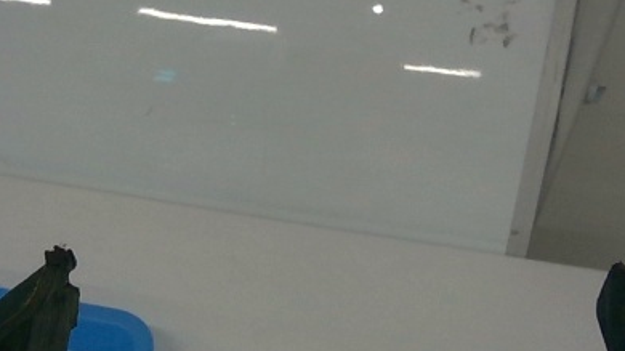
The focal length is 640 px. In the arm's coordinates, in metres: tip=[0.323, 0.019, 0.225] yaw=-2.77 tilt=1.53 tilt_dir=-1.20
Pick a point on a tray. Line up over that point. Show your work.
Tray: at (120, 346)
Going straight down, the gripper lands: below the picture
Offset right in the picture ≈ -0.108 m
Offset up in the picture ≈ 0.228 m
Picture right, in the arm's axes = (cos(yaw), sin(yaw)) = (cos(-2.77), sin(-2.77)) = (-0.932, -0.363)
Picture up, in the arm's axes = (-sin(yaw), cos(yaw)) = (0.363, -0.932)
Move = offset right · picture right + offset up · picture up = -0.108 · (-0.932, -0.363) + 0.228 · (0.363, -0.932) = (0.183, -0.173) m
Goal = tip + move = (0.323, 0.019) + (0.183, -0.173) = (0.506, -0.154) m
Distance to move = √(0.183² + (-0.173)²) = 0.252 m
Already lined up (within 0.02 m)? 0.252 ≥ 0.02, so no
